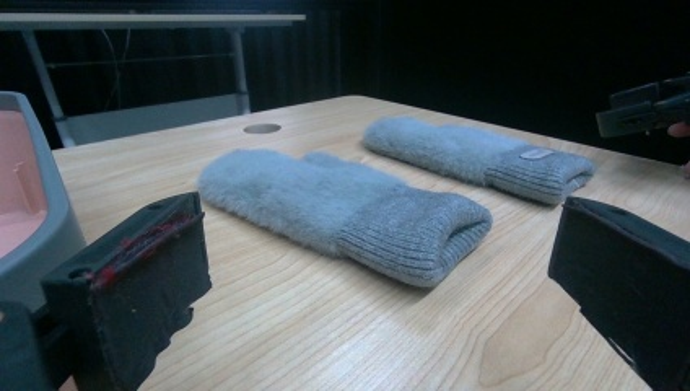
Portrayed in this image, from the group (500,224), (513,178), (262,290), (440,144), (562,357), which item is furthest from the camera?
(440,144)

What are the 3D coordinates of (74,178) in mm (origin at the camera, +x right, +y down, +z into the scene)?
(-257, -17, 332)

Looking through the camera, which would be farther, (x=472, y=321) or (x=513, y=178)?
(x=513, y=178)

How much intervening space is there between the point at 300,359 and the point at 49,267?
0.343 ft

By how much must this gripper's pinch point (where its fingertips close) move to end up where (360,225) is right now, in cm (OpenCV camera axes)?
(-0.1, 1.0, 9.4)

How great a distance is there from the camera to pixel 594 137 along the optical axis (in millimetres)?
524

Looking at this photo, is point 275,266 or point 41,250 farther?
point 275,266

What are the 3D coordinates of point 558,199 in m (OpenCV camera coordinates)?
(0.164, 0.003, 0.270)

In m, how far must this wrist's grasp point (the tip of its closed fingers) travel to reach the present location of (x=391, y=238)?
0.083

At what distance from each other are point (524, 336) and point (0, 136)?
34.7cm

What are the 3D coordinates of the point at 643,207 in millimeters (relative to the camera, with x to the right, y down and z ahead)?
(237, 9, 278)

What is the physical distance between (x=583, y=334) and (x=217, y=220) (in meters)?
0.233

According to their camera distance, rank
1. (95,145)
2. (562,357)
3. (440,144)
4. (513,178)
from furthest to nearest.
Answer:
(95,145)
(440,144)
(513,178)
(562,357)

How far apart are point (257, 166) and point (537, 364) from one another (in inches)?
8.60

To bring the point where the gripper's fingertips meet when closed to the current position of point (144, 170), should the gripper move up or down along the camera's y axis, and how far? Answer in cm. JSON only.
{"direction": "up", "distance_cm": 3.3}

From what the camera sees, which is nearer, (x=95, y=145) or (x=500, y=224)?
(x=500, y=224)

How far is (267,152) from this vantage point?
1.008ft

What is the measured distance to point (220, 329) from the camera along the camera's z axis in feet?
0.556

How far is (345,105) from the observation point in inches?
23.77

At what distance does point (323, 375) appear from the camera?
0.148 meters

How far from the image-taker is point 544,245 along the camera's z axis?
0.233 meters

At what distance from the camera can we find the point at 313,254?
22.4cm

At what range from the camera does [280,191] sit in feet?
0.810

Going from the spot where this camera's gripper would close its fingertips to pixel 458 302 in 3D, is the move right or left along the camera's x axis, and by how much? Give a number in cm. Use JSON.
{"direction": "right", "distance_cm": 5.0}

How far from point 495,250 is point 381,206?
81mm

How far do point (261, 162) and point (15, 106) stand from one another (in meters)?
0.164

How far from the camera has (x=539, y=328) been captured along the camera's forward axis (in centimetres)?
17.0
